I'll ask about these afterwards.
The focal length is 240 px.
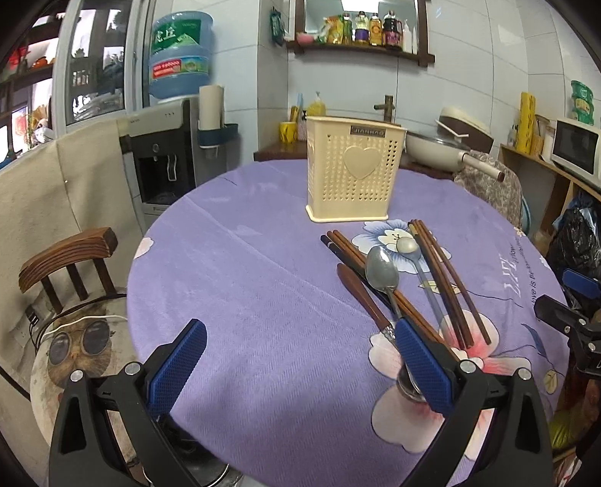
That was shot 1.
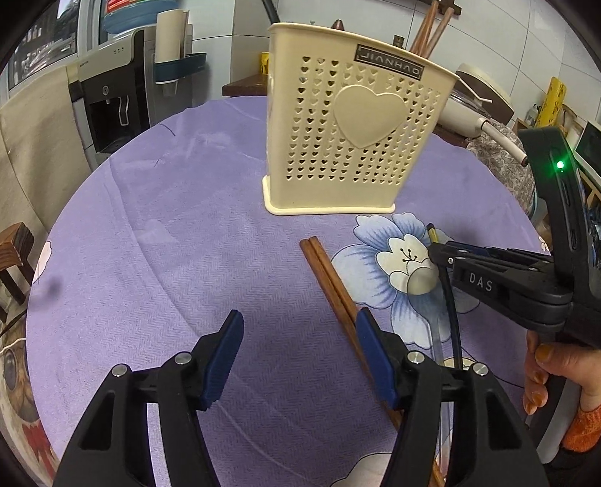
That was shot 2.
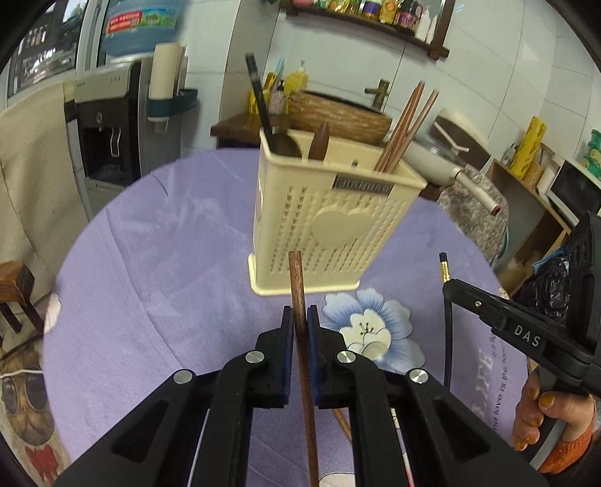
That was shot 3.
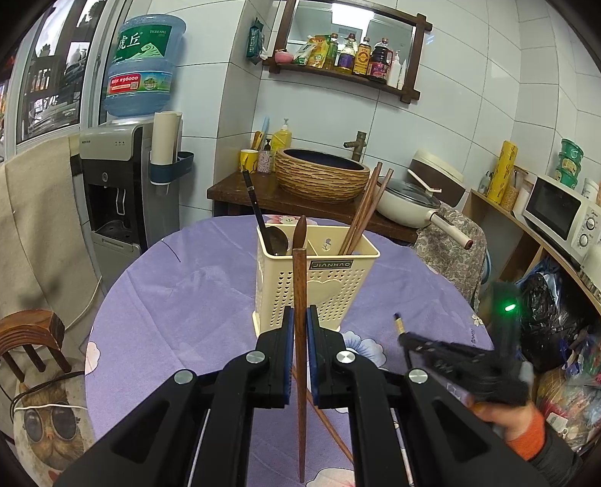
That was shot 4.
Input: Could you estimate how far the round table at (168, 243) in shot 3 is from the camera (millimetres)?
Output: 261
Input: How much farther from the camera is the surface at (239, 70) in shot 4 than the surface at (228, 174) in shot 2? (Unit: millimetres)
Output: 479
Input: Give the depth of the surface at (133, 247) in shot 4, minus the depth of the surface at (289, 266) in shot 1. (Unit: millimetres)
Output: 414
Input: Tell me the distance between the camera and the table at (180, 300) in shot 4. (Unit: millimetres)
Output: 334
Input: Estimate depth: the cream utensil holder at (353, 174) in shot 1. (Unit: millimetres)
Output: 317
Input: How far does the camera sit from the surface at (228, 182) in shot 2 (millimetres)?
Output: 223
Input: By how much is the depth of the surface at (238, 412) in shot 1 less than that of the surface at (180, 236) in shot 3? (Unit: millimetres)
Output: 148
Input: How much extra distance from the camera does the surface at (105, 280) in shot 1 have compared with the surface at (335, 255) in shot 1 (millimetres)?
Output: 47
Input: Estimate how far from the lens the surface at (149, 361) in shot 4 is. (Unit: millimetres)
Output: 231
